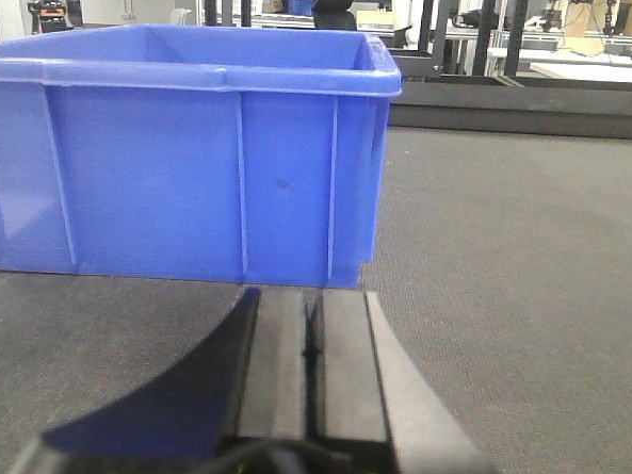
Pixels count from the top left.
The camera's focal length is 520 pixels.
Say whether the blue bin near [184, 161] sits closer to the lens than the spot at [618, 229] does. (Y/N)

Y

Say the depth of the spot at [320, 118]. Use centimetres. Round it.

35 cm

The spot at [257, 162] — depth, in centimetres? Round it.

37 cm

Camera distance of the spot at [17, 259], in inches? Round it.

16 in

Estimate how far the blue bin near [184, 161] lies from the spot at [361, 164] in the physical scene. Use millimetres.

127 mm

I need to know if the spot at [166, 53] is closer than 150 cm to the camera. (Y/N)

Y

